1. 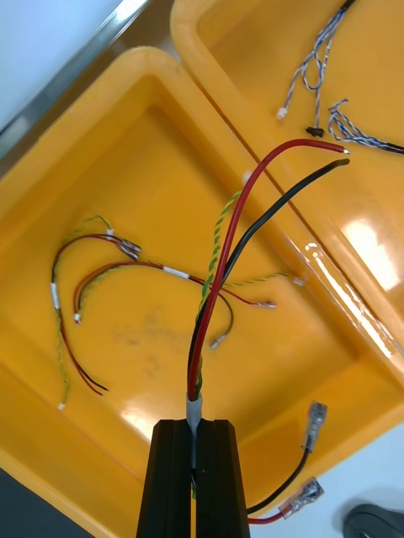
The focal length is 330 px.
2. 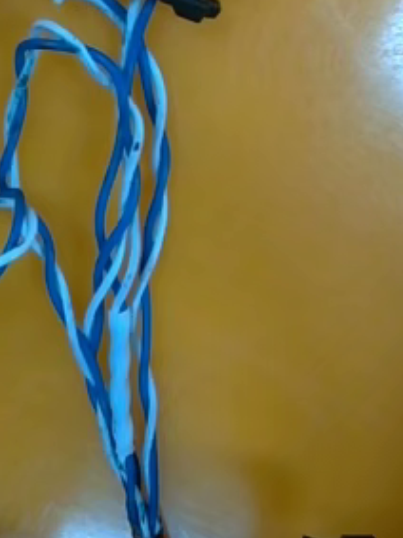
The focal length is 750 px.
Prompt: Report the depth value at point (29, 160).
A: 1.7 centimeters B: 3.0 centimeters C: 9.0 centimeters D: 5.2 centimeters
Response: C

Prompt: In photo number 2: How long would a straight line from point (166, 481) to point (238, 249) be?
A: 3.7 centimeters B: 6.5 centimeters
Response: A

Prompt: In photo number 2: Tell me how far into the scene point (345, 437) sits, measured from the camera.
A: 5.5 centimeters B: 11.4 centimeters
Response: B

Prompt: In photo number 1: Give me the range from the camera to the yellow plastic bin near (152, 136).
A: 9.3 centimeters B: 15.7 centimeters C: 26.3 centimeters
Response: C

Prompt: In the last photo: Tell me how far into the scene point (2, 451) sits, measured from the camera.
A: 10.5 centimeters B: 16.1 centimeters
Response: A

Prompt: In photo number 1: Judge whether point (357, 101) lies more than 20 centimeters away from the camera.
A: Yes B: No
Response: A

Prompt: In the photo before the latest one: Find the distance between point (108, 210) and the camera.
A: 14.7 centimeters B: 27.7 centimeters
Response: B

